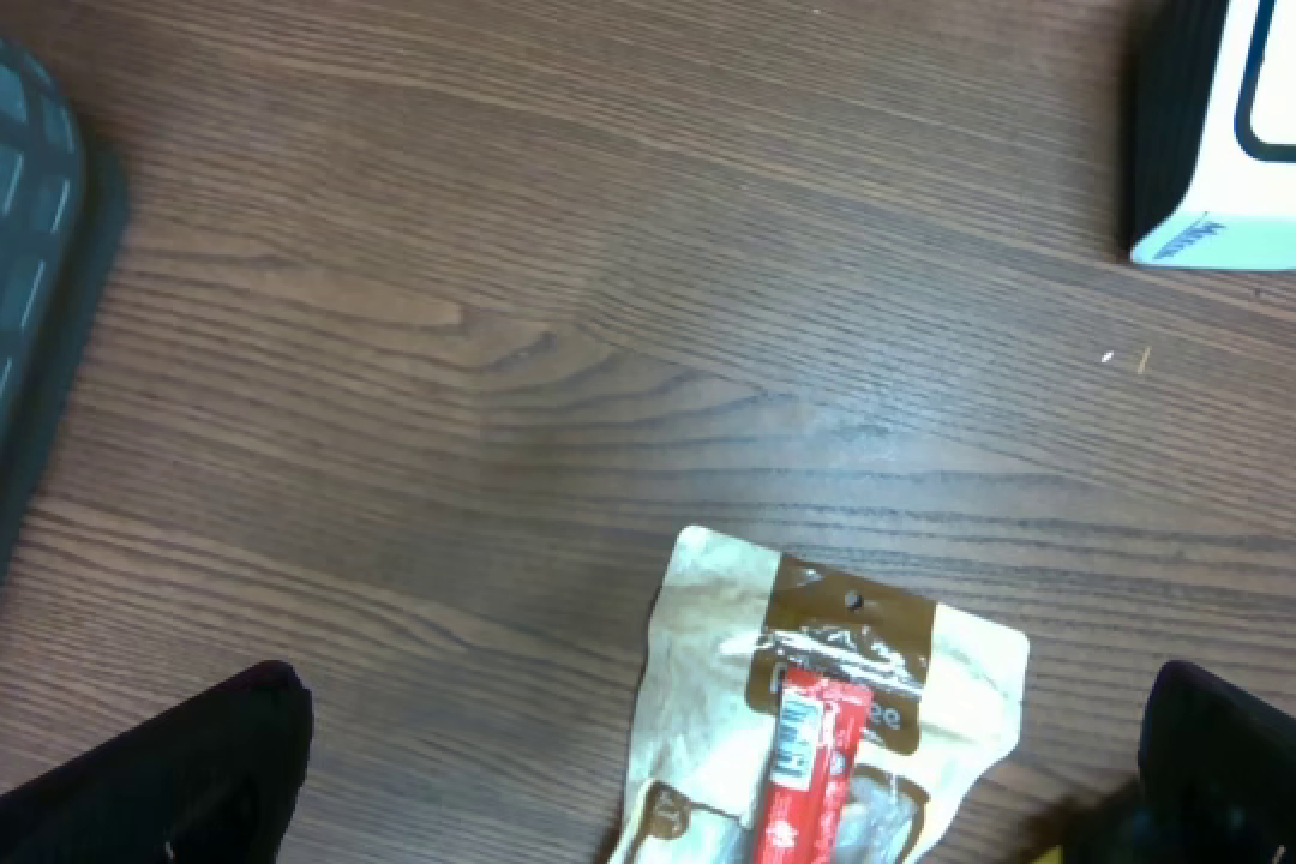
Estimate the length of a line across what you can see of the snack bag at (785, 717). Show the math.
True size: about 15.3 cm
Edges: (638, 692), (1007, 755)
Size in pixels = sqrt((1007 - 638)^2 + (755 - 692)^2) = 374 px
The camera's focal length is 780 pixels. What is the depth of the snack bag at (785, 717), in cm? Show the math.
Depth = focal length * true size / size in pixels = 780 * 15.3 / 374 = 31.9 cm
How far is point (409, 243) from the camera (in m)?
0.33
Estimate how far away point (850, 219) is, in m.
0.34
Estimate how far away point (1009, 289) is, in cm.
33.8
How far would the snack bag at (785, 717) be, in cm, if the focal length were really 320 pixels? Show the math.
Depth = focal length * true size / size in pixels = 320 * 15.3 / 374 = 13.1 cm
